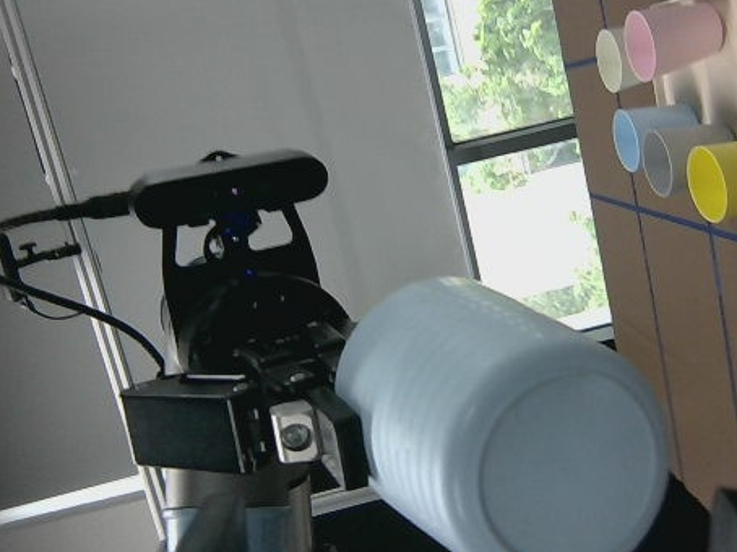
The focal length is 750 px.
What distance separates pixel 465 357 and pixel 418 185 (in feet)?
6.521

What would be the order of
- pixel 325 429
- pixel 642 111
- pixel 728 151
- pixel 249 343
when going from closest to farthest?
pixel 325 429 → pixel 249 343 → pixel 728 151 → pixel 642 111

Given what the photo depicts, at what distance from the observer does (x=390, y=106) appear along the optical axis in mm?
2073

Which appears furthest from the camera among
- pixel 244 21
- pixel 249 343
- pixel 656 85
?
pixel 244 21

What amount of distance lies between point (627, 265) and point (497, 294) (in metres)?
1.126

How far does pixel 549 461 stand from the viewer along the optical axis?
0.169 metres

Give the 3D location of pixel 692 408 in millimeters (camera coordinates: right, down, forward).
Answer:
(499, 205, 1138)

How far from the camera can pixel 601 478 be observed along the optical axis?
17.2 centimetres

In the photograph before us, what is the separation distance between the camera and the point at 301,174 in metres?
0.349

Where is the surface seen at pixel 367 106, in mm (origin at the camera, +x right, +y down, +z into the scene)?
(-2, -472, 2070)

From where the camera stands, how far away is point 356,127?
2085 mm

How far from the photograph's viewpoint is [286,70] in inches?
79.82

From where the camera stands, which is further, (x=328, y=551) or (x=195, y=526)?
(x=328, y=551)

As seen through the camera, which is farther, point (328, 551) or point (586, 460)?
point (328, 551)

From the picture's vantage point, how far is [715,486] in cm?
112.9

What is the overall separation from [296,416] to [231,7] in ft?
6.324

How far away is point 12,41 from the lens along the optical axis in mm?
1299

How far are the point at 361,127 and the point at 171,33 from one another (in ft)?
1.821

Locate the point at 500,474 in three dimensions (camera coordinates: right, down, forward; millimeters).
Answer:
(29, 44, 168)

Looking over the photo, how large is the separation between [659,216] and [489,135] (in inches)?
50.63

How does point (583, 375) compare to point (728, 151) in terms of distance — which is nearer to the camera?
point (583, 375)

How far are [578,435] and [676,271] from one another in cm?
97.8

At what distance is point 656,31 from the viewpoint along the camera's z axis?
0.745 m
